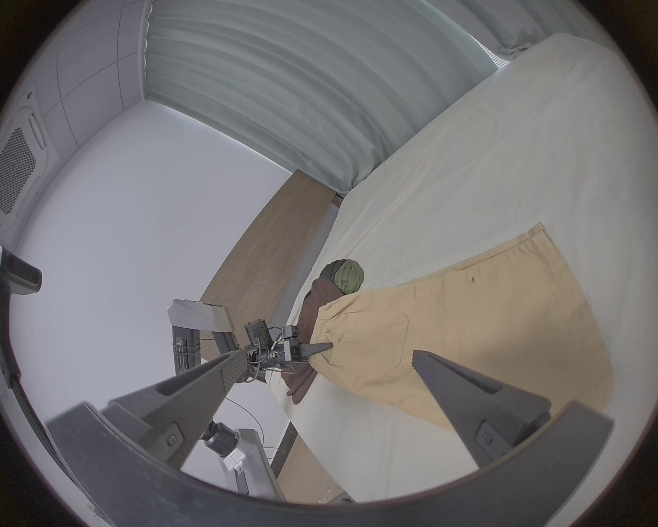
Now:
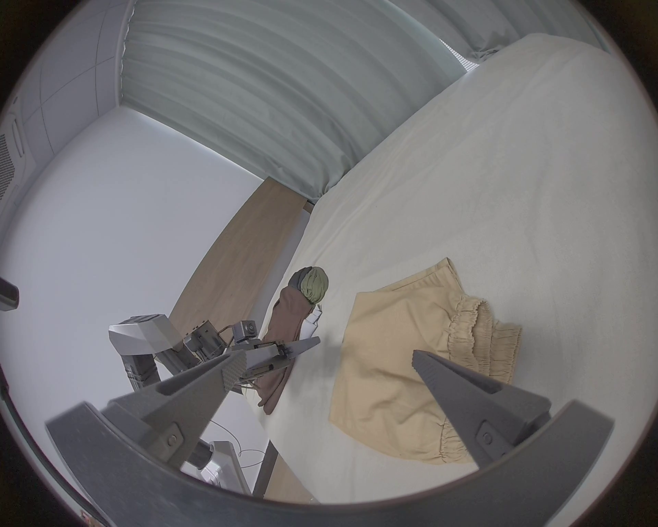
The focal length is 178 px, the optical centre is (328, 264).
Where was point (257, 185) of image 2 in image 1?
[286, 177]
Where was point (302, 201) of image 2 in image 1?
[331, 195]
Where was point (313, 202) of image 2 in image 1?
[341, 196]
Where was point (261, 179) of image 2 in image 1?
[290, 172]
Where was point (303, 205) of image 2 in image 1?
[331, 198]
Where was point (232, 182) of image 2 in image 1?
[261, 175]
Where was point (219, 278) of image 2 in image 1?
[248, 268]
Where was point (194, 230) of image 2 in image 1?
[224, 221]
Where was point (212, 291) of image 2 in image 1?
[241, 281]
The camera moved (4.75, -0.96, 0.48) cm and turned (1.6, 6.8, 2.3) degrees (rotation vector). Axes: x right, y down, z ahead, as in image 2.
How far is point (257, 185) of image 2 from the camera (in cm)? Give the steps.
Match in image 1: (286, 177)
Lens distortion: too large to triangulate
Depth ~ 133.8 cm
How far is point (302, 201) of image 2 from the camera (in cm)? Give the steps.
Match in image 1: (331, 195)
Lens distortion: small
Corrected for the turn = (331, 195) rotated by (-1.6, -6.8, -2.3) degrees = (307, 201)
Disparity in x = 307 - 302 = 5 px, too small to triangulate
Depth ~ 144.4 cm
